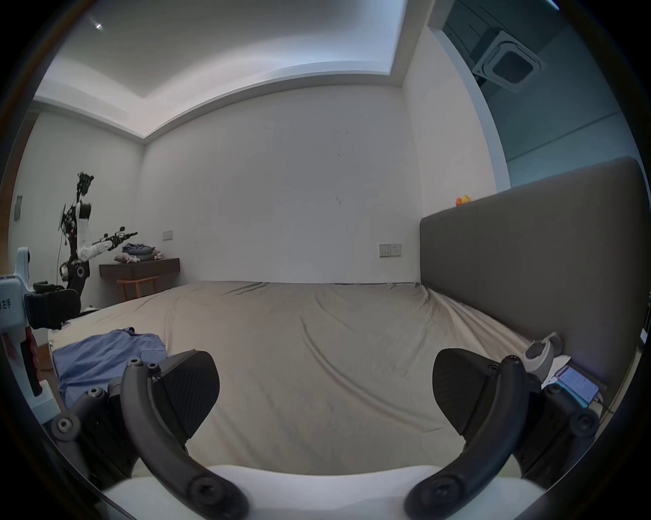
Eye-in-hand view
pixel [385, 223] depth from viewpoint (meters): 1.42
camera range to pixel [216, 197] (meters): 1.51
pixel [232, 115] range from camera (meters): 1.44
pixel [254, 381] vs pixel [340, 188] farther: pixel [340, 188]
